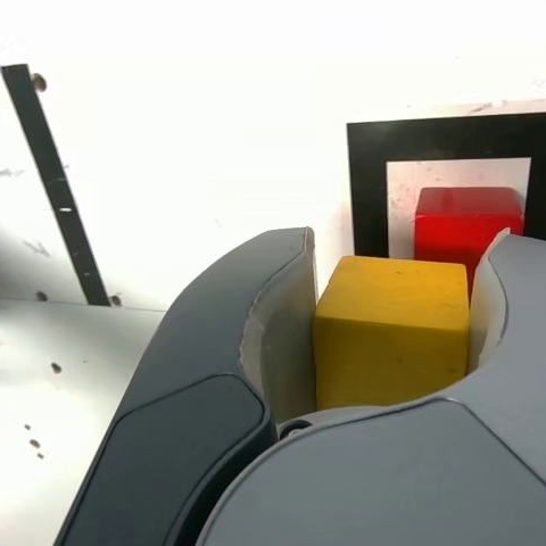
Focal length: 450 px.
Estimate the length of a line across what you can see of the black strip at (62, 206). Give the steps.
Actual size ~ 14.9 cm
Endpoints: (13, 65), (97, 305)
Size in the image = sqrt((97 - 13)**2 + (305 - 65)**2) = 254 px
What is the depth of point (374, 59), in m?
0.187
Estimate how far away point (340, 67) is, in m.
0.192
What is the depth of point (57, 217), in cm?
27.6
